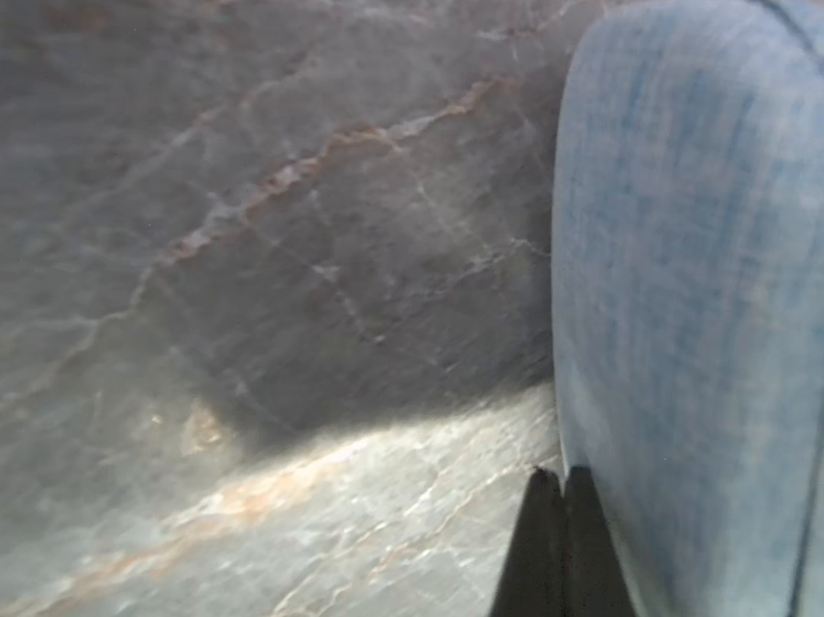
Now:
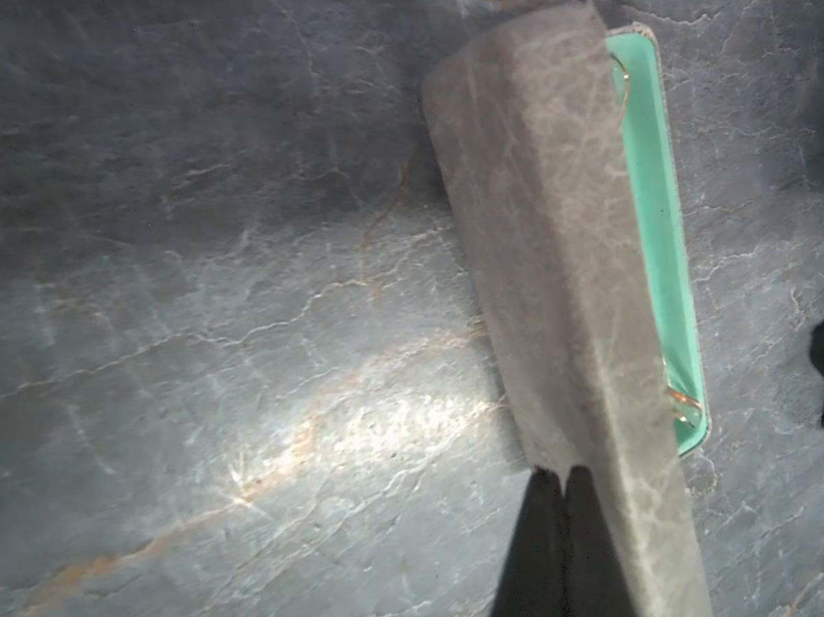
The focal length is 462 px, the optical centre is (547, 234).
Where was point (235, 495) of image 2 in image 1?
out of view
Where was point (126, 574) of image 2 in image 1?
out of view
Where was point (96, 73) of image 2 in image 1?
out of view
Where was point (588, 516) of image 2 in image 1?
on the gripper
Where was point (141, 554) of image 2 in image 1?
out of view
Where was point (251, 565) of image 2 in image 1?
out of view
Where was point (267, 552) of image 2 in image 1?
out of view
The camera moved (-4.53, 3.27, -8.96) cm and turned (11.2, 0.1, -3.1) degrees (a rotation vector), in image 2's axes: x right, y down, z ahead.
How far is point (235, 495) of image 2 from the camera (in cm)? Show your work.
Match in image 1: out of view, so can't triangulate
Depth by eye ≈ 14.1 cm
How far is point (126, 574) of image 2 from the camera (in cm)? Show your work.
Match in image 1: out of view, so can't triangulate
Depth by eye ≈ 13.2 cm
